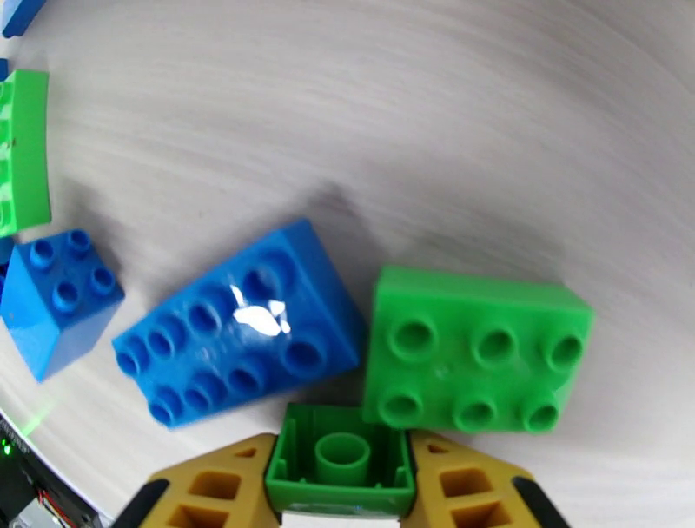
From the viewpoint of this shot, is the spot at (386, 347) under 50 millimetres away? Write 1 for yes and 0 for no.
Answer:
0
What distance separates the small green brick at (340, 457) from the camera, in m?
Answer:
0.077 metres.
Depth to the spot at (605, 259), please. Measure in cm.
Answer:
7.5 centimetres.
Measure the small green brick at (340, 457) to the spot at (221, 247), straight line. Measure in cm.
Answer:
6.0 centimetres.
